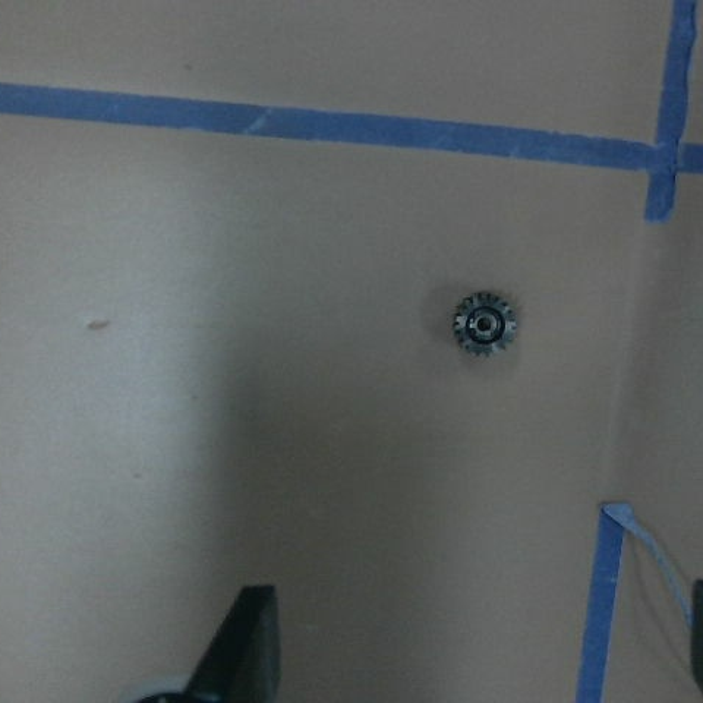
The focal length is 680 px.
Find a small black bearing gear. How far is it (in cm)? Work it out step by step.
Location: (484, 322)
Opposite edges: (485, 292), (485, 355)
Size in the image = 355 − 292 = 63 px
Real size ≈ 2.2 cm
Depth = focal length × real size ÷ size in the image = 680 × 2.2 ÷ 63 = 23.7 cm
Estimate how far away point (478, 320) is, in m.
0.235
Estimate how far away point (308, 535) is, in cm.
24.6
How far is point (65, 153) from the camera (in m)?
0.227
